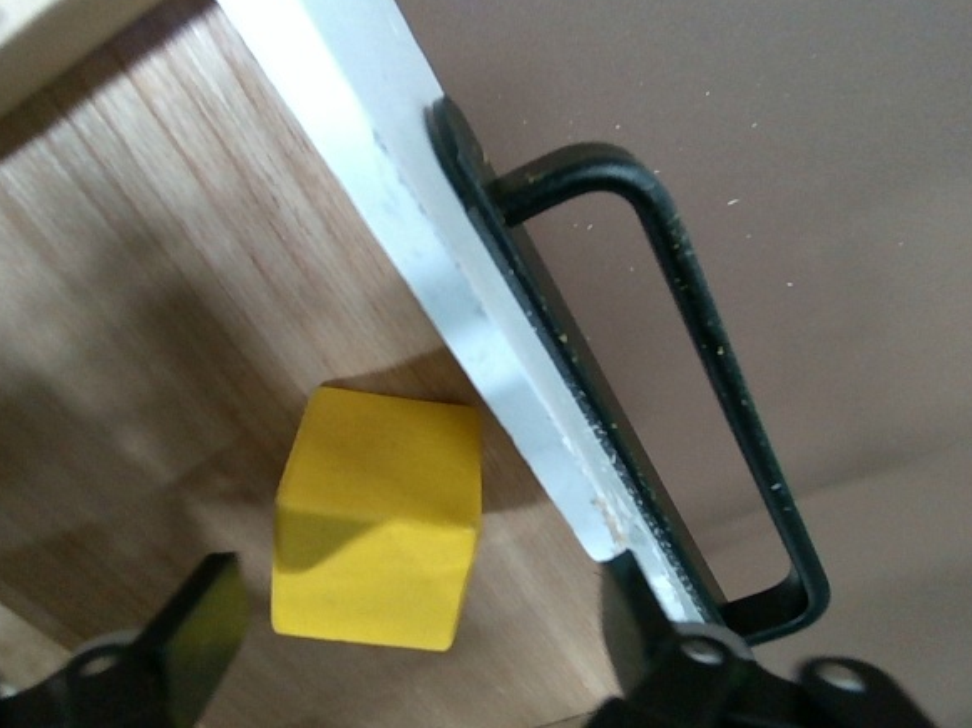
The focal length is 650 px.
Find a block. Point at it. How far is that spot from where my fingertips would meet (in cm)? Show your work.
Where the fingertips would meet: at (421, 564), depth ≈ 16.4 cm
Block: at (380, 492), depth ≈ 15.7 cm
Ahead = object depth - fingertip depth = 15.7 - 16.4 = -0.7 cm
Right of the fingertips ≈ -1.0 cm
Down from the fingertips ≈ -2.0 cm
Total distance = √(ahead² + right² + down²) = √((-0.7)² + (-1.0)² + (-2.0)²) = 2.3 cm
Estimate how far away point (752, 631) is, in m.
0.19
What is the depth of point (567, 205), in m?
0.29
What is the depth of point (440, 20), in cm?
25.6
